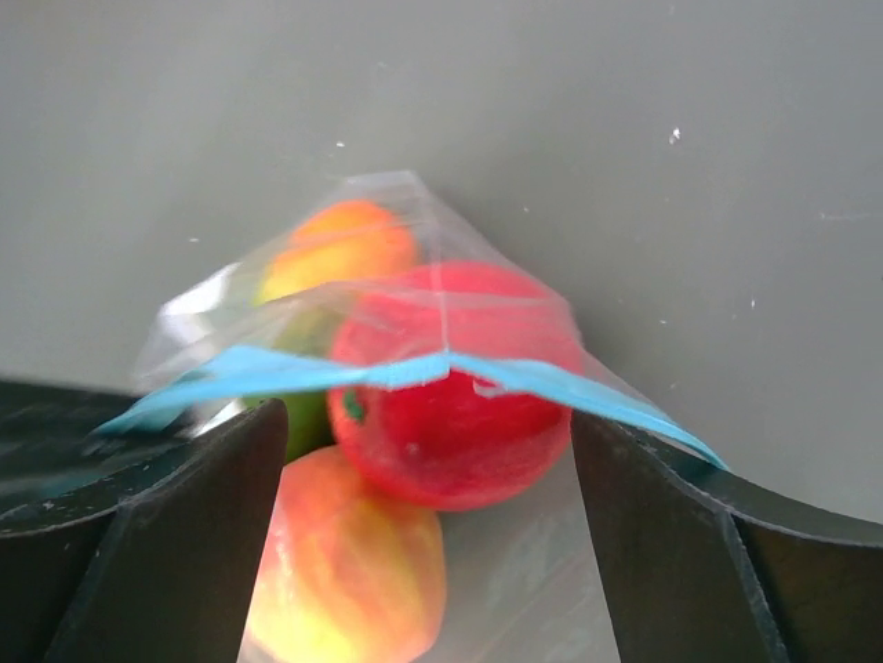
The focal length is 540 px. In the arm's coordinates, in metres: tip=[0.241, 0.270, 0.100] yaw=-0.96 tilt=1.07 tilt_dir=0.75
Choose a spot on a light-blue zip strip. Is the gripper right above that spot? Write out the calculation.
Light-blue zip strip: pixel (240, 372)
Going straight down, the gripper lands at: (427, 409)
Error right in the picture ~ -0.019 m
Error up in the picture ~ 0.003 m
Picture right, in the arm's axes = (cos(yaw), sin(yaw)) = (cos(-0.96), sin(-0.96)) = (0.574, -0.819)
Picture up, in the arm's axes = (-sin(yaw), cos(yaw)) = (0.819, 0.574)
Move = error right * picture right + error up * picture up = -0.019 * (0.574, -0.819) + 0.003 * (0.819, 0.574) = (-0.008, 0.017) m
New position = tip + move = (0.241, 0.270) + (-0.008, 0.017) = (0.233, 0.287) m
Length of the move = sqrt((-0.008)**2 + 0.017**2) = 0.019 m
Lined up (within 0.02 m)? 0.019 < 0.02, so yes
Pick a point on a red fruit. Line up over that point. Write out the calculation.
Red fruit: pixel (449, 445)
Going straight down, the gripper lands at: (427, 409)
Error right in the picture ~ 0.005 m
Error up in the picture ~ -0.010 m
Picture right, in the arm's axes = (cos(yaw), sin(yaw)) = (cos(-0.96), sin(-0.96)) = (0.574, -0.819)
Picture up, in the arm's axes = (-sin(yaw), cos(yaw)) = (0.819, 0.574)
Move = error right * picture right + error up * picture up = 0.005 * (0.574, -0.819) + (-0.010) * (0.819, 0.574) = (-0.005, -0.010) m
New position = tip + move = (0.241, 0.270) + (-0.005, -0.010) = (0.236, 0.260) m
Length of the move = sqrt((-0.005)**2 + (-0.010)**2) = 0.011 m
Lined up before moving (within 0.02 m)? 0.011 < 0.02, so yes
